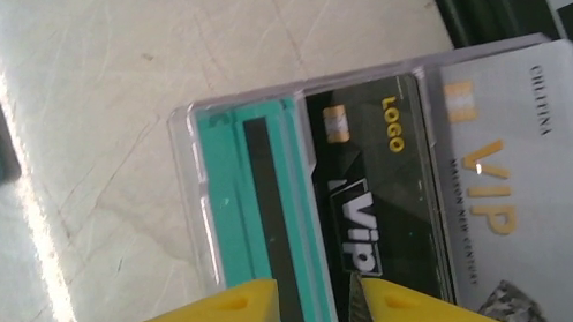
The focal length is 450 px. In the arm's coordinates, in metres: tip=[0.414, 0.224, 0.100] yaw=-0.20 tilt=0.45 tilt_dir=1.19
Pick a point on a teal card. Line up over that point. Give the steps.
Teal card: at (249, 236)
Where the gripper would land: (306, 254)
Error right in the image ≈ -0.016 m
Error up in the image ≈ 0.004 m
Image right, in the arm's axes = (cos(yaw), sin(yaw)) = (cos(-0.20), sin(-0.20)) = (0.980, -0.199)
Image up, in the arm's axes = (-sin(yaw), cos(yaw)) = (0.199, 0.980)
Move = error right · image right + error up · image up = -0.016 · (0.980, -0.199) + 0.004 · (0.199, 0.980) = (-0.015, 0.007) m
Target = tip + move = (0.414, 0.224) + (-0.015, 0.007) = (0.399, 0.231) m
Length of the move = √((-0.015)² + 0.007²) = 0.017 m
Lined up already (within 0.02 m)? 0.017 < 0.02, so yes
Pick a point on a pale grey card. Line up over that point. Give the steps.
Pale grey card: at (512, 201)
Where the gripper would land: (306, 254)
Error right in the image ≈ 0.057 m
Error up in the image ≈ 0.016 m
Image right, in the arm's axes = (cos(yaw), sin(yaw)) = (cos(-0.20), sin(-0.20)) = (0.980, -0.199)
Image up, in the arm's axes = (-sin(yaw), cos(yaw)) = (0.199, 0.980)
Move = error right · image right + error up · image up = 0.057 · (0.980, -0.199) + 0.016 · (0.199, 0.980) = (0.059, 0.004) m
Target = tip + move = (0.414, 0.224) + (0.059, 0.004) = (0.473, 0.228) m
Length of the move = √(0.059² + 0.004²) = 0.059 m
Lined up already (within 0.02 m)? 0.059 ≥ 0.02, so no
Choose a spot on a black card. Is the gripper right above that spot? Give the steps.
Black card: at (379, 189)
Where the gripper would land: (306, 254)
Error right in the image ≈ 0.022 m
Error up in the image ≈ 0.019 m
Image right, in the arm's axes = (cos(yaw), sin(yaw)) = (cos(-0.20), sin(-0.20)) = (0.980, -0.199)
Image up, in the arm's axes = (-sin(yaw), cos(yaw)) = (0.199, 0.980)
Move = error right · image right + error up · image up = 0.022 · (0.980, -0.199) + 0.019 · (0.199, 0.980) = (0.025, 0.014) m
Target = tip + move = (0.414, 0.224) + (0.025, 0.014) = (0.439, 0.238) m
Length of the move = √(0.025² + 0.014²) = 0.029 m
Lined up (within 0.02 m)? 0.029 ≥ 0.02, so no
